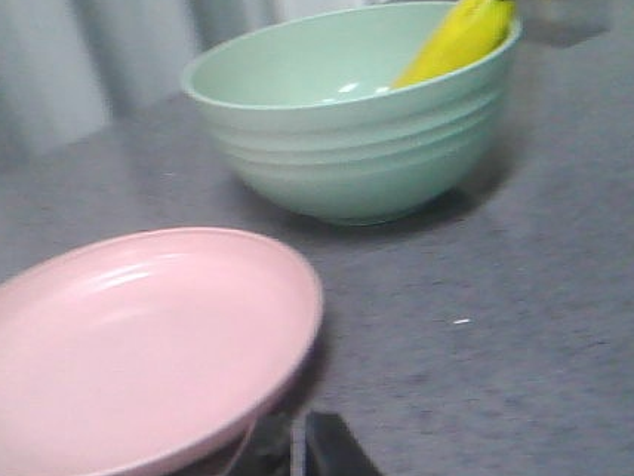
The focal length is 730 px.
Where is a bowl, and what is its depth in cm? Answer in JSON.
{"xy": [305, 117], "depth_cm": 35.5}
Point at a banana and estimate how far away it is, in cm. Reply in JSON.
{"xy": [473, 28], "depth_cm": 40.2}
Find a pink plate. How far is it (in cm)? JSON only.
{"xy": [137, 350], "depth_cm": 37.1}
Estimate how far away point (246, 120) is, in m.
0.37
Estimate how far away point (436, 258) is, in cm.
40.2
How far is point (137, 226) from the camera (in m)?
0.51
